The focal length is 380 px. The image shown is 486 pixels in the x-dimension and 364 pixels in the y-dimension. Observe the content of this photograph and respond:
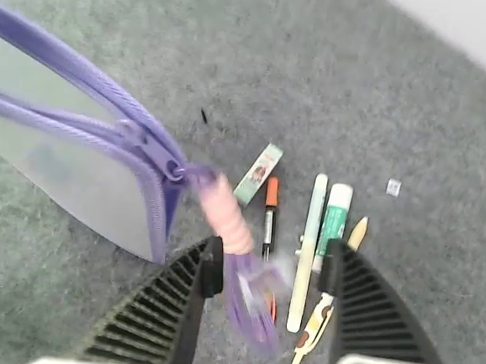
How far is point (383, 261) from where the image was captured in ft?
1.15

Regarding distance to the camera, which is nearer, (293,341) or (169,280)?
(169,280)

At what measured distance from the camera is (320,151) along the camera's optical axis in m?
0.37

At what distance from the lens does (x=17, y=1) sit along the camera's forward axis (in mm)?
385

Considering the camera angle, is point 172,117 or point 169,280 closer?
point 169,280

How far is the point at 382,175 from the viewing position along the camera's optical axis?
37.3 cm

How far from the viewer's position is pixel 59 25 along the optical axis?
383 mm

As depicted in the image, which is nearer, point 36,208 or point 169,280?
point 169,280

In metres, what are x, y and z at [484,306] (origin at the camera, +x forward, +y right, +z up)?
(0.348, 0.222, -0.114)

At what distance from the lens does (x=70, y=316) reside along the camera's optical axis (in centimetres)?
31.6

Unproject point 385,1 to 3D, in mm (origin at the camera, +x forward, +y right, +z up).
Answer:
(427, 159, 201)

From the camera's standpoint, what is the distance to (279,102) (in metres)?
0.38

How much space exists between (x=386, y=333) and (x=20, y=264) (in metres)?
0.32

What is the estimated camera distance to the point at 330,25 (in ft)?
1.35

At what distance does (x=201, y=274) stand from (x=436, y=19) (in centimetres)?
42.8

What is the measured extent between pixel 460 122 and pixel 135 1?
358 mm

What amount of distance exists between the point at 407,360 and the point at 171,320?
0.05m

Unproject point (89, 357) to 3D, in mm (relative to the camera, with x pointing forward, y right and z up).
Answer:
(79, -32, -36)

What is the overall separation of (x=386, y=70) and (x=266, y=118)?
142 mm

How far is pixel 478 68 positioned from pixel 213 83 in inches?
11.32

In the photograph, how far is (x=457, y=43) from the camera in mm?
421
